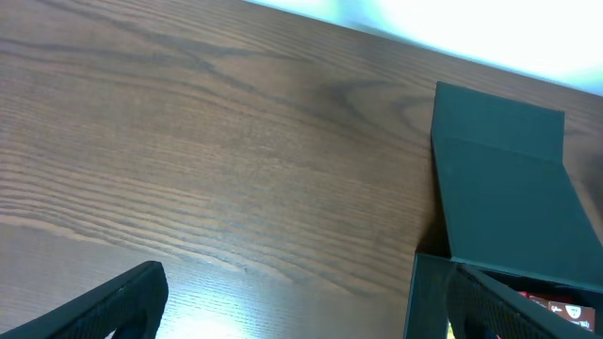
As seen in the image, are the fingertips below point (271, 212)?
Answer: Yes.
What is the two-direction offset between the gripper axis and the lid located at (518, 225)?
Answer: Move 25.2 cm to the right and 14.3 cm down.
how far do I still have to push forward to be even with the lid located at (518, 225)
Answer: That'd be 22.1 cm.
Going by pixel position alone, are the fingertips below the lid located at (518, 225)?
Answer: Yes.
